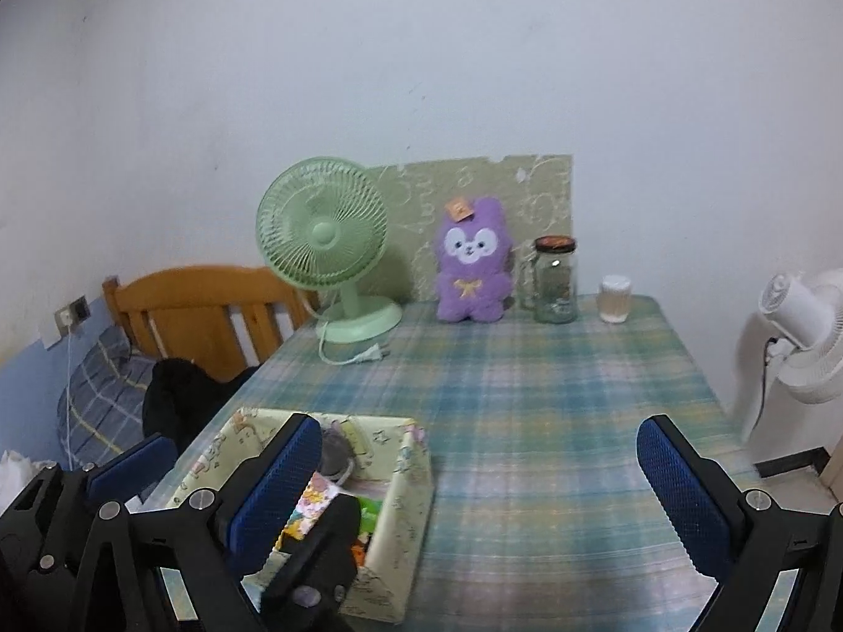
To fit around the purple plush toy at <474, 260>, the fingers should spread 129 millimetres.
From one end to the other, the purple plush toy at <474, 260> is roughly 224 millimetres.
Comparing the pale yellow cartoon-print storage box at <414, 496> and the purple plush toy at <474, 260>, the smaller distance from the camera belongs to the pale yellow cartoon-print storage box.
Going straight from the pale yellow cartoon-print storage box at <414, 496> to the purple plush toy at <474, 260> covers 446 millimetres.
